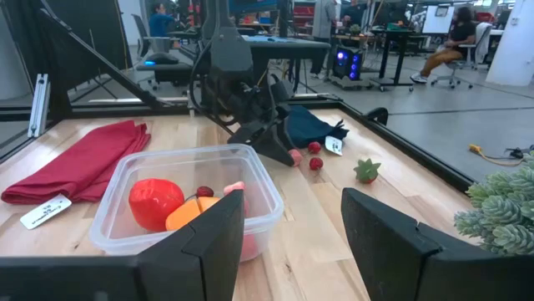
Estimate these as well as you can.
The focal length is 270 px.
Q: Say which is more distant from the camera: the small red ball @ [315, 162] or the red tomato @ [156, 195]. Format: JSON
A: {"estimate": "small red ball"}
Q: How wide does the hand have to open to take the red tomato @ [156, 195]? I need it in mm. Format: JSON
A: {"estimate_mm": 51}
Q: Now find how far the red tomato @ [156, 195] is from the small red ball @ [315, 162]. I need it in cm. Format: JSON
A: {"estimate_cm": 26.4}
